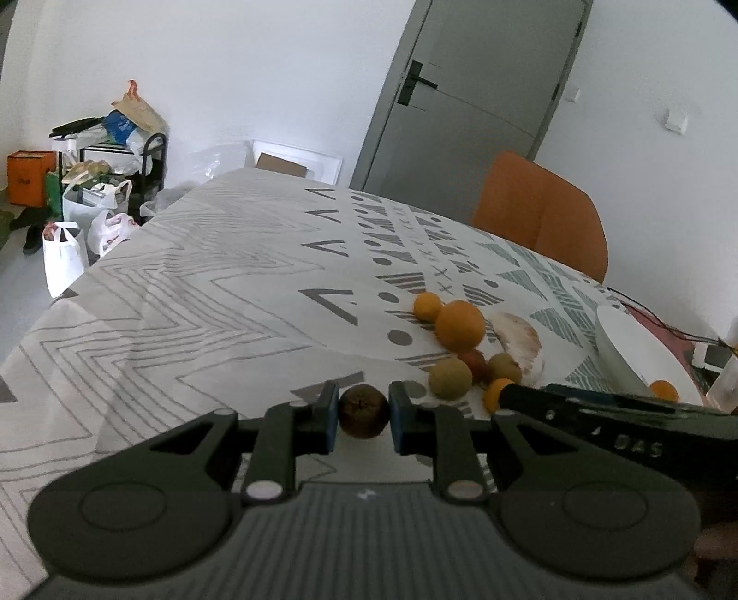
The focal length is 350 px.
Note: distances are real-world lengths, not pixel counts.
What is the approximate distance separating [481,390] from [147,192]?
1.751 metres

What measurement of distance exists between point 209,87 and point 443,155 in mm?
1221

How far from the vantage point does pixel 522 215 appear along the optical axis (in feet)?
2.555

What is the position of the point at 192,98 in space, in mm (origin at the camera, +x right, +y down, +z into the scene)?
(-854, -1032, 1290)

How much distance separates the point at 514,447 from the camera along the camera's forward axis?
7.3 cm

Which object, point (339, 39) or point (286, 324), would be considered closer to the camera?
point (286, 324)

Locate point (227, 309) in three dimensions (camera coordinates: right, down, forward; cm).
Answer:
(-8.8, 0.1, 20.6)

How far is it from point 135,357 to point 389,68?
1.642 metres

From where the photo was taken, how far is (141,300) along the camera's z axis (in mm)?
185

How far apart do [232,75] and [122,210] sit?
80.4cm

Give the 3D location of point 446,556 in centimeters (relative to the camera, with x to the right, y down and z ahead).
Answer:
(1.2, 3.8, 4.2)

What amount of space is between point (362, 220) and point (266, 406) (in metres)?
0.289

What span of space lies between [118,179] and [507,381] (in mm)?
1670

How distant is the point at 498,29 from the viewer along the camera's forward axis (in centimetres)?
116.8

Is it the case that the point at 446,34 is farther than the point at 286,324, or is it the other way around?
the point at 446,34

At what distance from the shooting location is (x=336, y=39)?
1209 millimetres

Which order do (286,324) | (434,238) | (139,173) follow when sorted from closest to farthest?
(286,324) < (434,238) < (139,173)

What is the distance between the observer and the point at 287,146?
1501 millimetres

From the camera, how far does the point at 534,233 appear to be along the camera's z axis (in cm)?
82.5

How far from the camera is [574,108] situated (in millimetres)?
1260

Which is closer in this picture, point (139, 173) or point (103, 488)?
point (103, 488)

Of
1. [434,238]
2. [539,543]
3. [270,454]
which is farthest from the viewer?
[434,238]

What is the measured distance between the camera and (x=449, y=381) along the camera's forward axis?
201 millimetres
